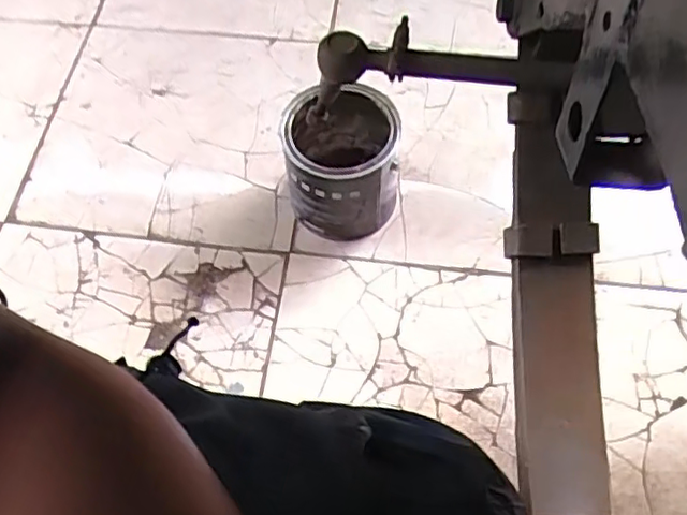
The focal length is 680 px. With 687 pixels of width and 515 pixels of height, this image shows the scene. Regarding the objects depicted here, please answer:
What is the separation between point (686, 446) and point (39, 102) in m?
0.960

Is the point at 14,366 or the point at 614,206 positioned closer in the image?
the point at 14,366

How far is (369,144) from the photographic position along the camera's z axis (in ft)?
2.839

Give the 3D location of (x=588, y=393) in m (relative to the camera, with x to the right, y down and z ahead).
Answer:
(0.195, 0.108, 0.537)

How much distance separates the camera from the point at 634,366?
824mm

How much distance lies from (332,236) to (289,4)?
383 millimetres

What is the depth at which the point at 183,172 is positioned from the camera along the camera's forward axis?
0.942 metres

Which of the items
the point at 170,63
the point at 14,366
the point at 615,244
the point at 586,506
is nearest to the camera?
the point at 14,366

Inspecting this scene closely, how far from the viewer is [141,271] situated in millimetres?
873

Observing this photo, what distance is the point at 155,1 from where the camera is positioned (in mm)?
998

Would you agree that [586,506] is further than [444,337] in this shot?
No

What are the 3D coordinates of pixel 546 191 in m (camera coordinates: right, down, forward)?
(0.164, -0.053, 0.546)

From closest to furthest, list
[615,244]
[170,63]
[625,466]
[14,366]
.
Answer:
[14,366]
[625,466]
[615,244]
[170,63]

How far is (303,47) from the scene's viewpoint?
0.953m

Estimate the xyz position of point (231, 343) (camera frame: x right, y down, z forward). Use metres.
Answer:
(-0.140, 0.108, 0.844)

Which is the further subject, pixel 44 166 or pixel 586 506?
pixel 44 166

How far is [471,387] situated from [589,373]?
30.0 centimetres

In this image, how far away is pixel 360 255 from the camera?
2.919ft

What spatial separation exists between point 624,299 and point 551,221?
0.374 m

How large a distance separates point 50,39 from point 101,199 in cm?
31.9

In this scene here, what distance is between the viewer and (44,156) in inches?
37.00

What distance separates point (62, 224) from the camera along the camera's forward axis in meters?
0.897

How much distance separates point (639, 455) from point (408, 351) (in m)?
0.290
